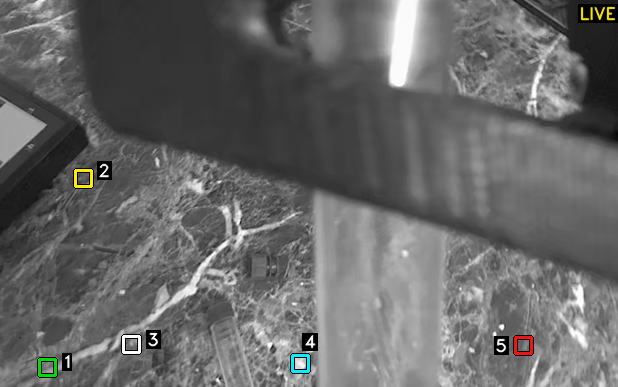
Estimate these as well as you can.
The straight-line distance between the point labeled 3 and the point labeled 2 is 12 cm.
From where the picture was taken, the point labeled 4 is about 31 cm away.
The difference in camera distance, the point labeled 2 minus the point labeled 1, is 5 cm.
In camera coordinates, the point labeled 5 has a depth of 32 cm.
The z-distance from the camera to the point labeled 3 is 31 cm.
